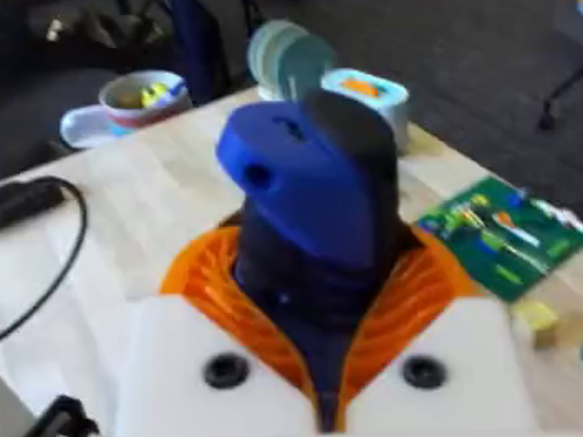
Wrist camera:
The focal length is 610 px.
Let me know the depth of the surface at (199, 141).
A. 152 centimeters
B. 103 centimeters
B

Along the viewing direction, how far away is the surface at (279, 68)?
A. 160 centimeters
B. 58 centimeters
C. 268 centimeters
D. 96 centimeters
D

At what distance from the camera does the surface at (302, 80) appear?
A. 97 centimeters
B. 58 centimeters
A

